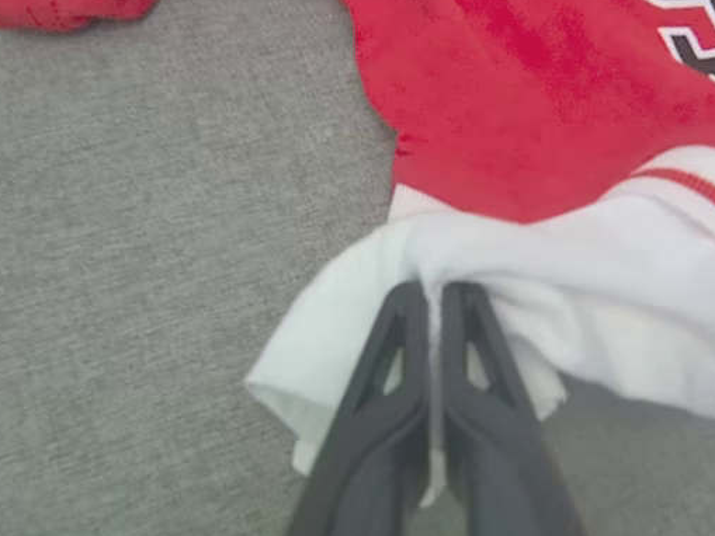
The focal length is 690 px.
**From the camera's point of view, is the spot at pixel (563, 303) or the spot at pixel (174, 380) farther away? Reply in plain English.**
Comparing the spot at pixel (563, 303) and the spot at pixel (174, 380), the more distant object is the spot at pixel (174, 380).

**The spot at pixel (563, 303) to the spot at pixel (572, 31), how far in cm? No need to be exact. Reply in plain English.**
In the real scene, the spot at pixel (563, 303) and the spot at pixel (572, 31) are separated by 10 cm, point to point.

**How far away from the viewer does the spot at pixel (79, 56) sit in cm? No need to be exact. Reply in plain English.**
The depth of the spot at pixel (79, 56) is 18 cm.

